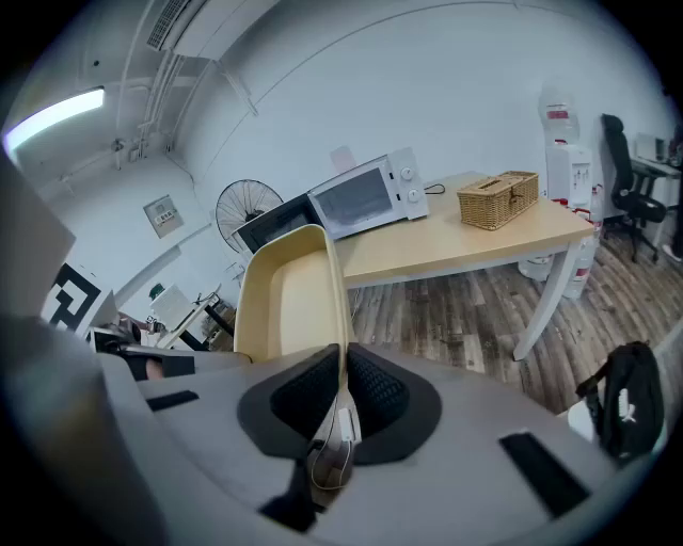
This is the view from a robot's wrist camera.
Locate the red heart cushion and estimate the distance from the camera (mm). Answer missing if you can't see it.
missing

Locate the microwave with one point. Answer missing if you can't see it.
(359, 197)

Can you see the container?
yes

